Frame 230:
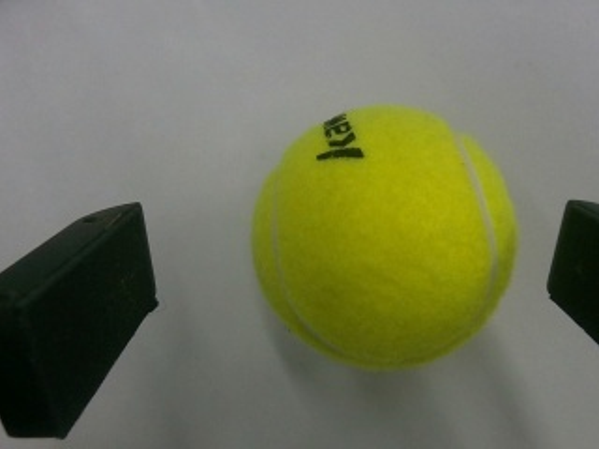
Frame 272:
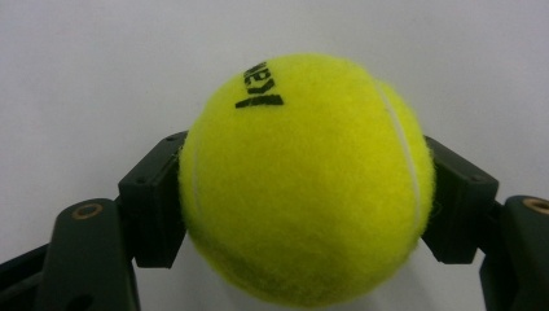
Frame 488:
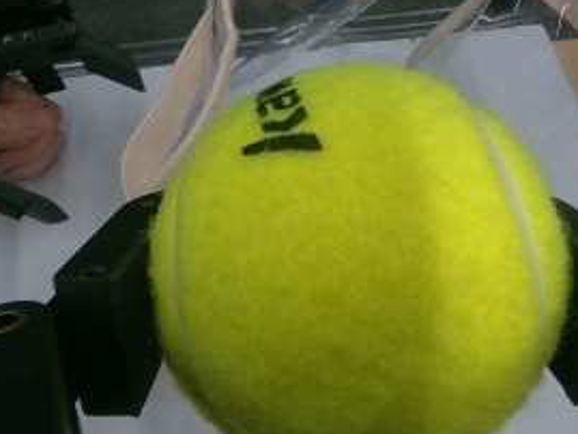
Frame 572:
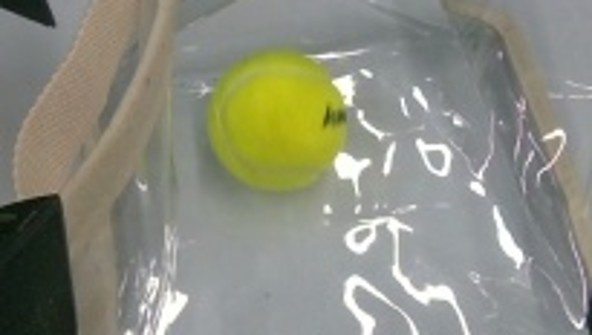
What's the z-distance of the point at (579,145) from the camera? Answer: 35.2 centimetres.
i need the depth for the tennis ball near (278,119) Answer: 29.0 centimetres.
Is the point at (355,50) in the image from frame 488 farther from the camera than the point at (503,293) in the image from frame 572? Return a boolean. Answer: True
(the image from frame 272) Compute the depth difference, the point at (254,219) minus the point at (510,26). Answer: -6.9 centimetres.
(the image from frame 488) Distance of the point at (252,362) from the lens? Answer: 6.1 centimetres.
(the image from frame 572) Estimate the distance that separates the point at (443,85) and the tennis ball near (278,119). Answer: 12.1 centimetres.
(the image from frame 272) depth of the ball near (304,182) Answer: 5.6 centimetres.
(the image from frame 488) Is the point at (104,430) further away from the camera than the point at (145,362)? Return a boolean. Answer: True
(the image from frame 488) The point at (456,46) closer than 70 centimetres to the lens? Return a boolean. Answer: True
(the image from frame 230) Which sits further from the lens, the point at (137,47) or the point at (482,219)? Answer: The point at (137,47).
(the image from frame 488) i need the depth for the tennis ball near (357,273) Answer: 5.8 centimetres.
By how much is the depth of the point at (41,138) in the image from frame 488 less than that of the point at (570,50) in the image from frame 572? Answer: 5.4 centimetres.
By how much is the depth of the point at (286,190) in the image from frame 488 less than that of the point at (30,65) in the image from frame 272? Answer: 5.8 centimetres.
